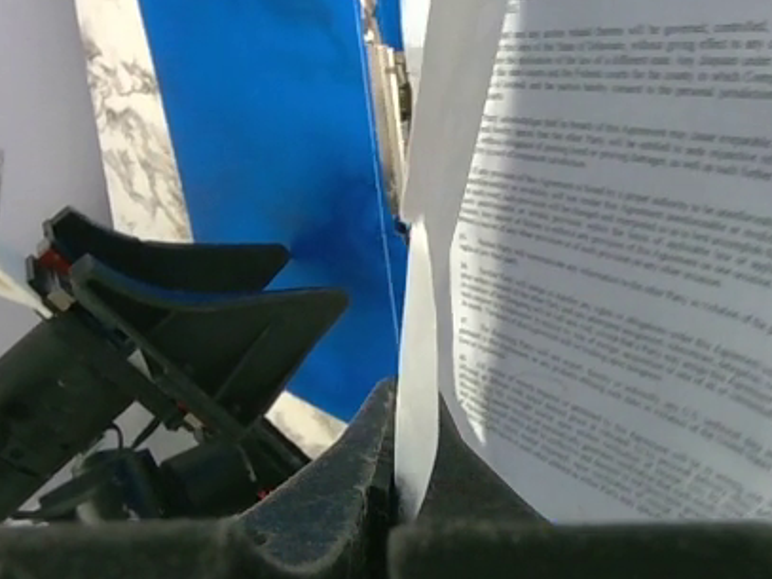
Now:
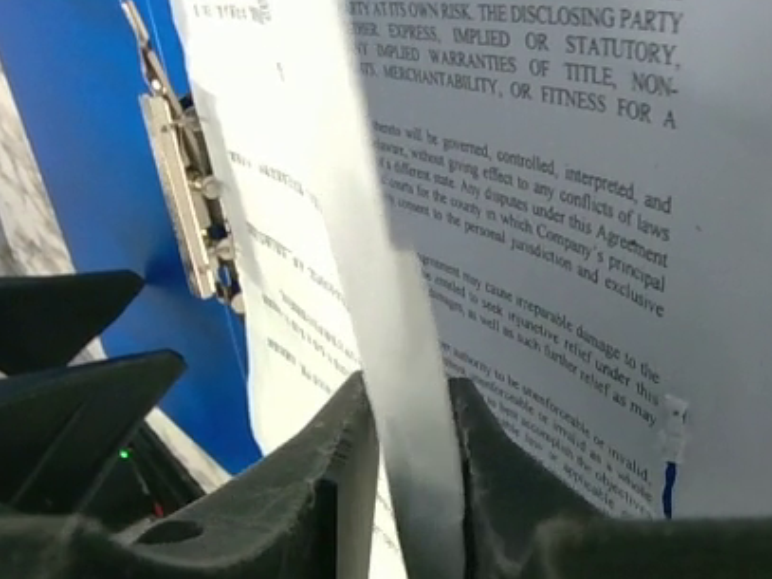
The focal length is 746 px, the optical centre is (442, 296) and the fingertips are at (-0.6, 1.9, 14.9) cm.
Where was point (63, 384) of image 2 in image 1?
[261, 301]
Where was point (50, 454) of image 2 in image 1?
[243, 363]
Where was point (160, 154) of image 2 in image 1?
[378, 93]
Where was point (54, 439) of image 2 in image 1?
[247, 350]
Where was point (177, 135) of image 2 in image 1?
[395, 78]
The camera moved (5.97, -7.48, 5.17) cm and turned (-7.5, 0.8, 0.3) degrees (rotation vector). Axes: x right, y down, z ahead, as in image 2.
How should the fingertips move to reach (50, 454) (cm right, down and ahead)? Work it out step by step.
In image 1: (243, 363)
Lens distortion: small
Corrected for the turn = (243, 363) rotated by (7.5, -0.8, -0.3) degrees = (233, 266)
Parallax in y = 266 - 454 = -188 px
Pixels from centre = 266 - 296 = -30 px
Depth = (focal length · move down - pixels from centre · move ahead) / parallax = (746 · (-7.48) - (-30) · 5.17) / (-188) = (-5580.08 - (-155.1)) / (-188) = -5424.98 / (-188) = 28.9 cm
Right of the camera ≈ -15.4 cm
Down from the camera ≈ 6.2 cm
Offset = (right, down, depth) - fingertips = (-15.4, 6.2, 28.9) - (-0.6, 1.9, 14.9) = (-14.8, 4.3, 14.0) cm
Would the fingertips close on that exact spot? no
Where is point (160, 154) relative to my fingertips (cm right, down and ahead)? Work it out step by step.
In image 1: (378, 93)
Lens distortion: small
Corrected for the turn = (378, 93) rotated by (7.5, -0.8, -0.3) degrees = (363, -16)
Parallax in x = 363 - 160 = 203 px
Pixels from centre = 363 - 442 = -79 px
Depth = (focal length · move right - pixels from centre · move ahead) / parallax = (746 · 5.97 - (-79) · 5.17) / 203 = (4453.62 - (-408.43)) / 203 = 4862.05 / 203 = 24.0 cm
Right of the camera = (x - centre x) · depth / focal length = (160 - 442) · 24.0 / 746 = -9.1 cm
Down from the camera = (y - centre y) · depth / focal length = (154 - 296) · 24.0 / 746 = -4.6 cm
Offset = (right, down, depth) - fingertips = (-9.1, -4.6, 24.0) - (-0.6, 1.9, 14.9) = (-8.5, -6.5, 9.1) cm
Would the fingertips close on that exact spot? no
